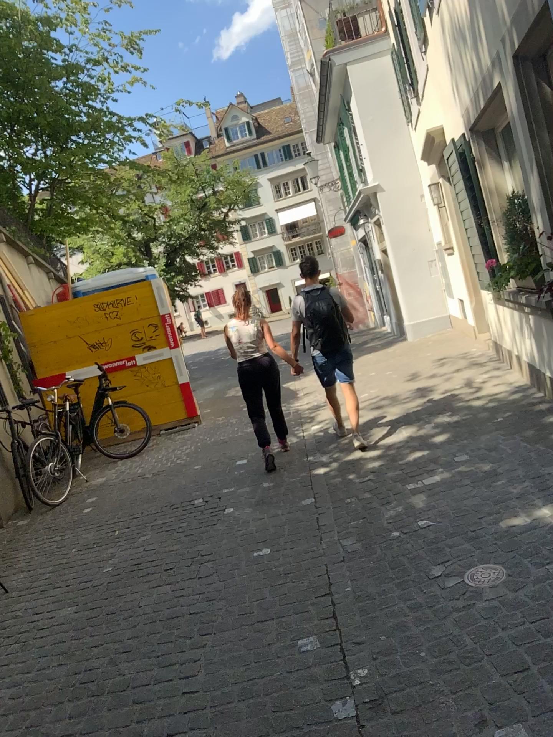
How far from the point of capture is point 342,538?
360 cm

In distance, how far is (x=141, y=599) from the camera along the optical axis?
11.3 feet

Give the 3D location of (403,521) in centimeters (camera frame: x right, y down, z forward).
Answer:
(73, 90, 358)

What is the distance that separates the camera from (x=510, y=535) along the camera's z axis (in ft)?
9.92

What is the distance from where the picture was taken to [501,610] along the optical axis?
247cm

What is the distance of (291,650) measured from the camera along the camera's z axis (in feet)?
8.53

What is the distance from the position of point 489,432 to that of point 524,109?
2.27 meters

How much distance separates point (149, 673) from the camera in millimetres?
2674

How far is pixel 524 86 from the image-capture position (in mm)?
3809

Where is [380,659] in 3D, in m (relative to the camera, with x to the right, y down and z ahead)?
(0.40, 1.13, 2.39)

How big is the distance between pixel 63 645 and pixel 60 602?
1.90ft

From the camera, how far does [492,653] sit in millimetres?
2234

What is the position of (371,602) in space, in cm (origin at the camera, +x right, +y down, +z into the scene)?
(43, 107, 281)

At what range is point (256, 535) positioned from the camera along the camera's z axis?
400 centimetres

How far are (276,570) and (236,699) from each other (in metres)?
1.07

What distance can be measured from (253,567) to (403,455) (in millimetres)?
1773
